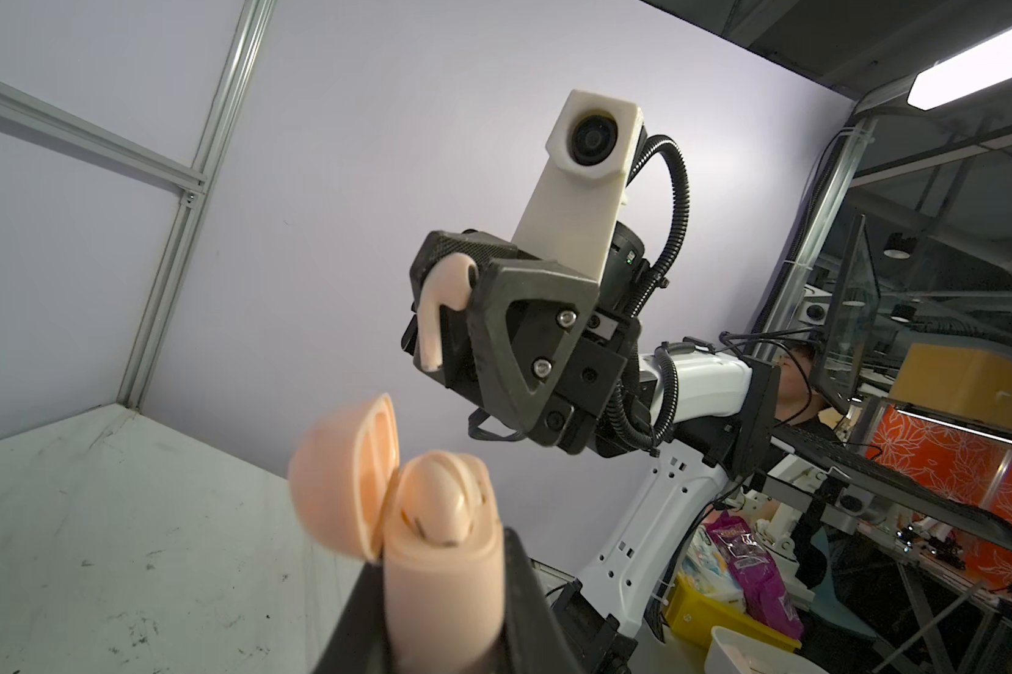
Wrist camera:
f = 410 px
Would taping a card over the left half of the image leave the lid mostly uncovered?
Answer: no
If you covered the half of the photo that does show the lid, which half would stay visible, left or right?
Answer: right
